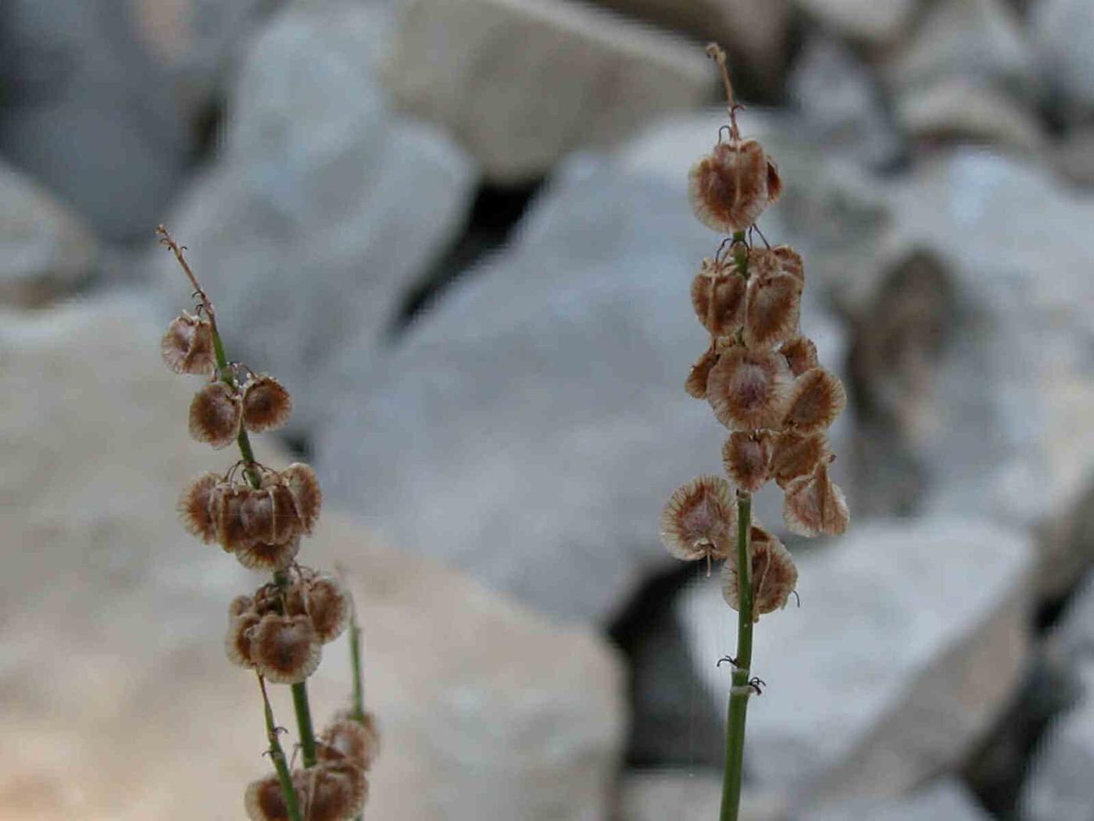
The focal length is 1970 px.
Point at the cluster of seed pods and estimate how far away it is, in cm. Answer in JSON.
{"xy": [752, 385], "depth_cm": 14.8}
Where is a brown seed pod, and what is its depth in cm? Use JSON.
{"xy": [763, 575], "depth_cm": 15.8}
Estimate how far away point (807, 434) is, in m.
0.154
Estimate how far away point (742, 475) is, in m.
0.152
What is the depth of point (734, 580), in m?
0.158
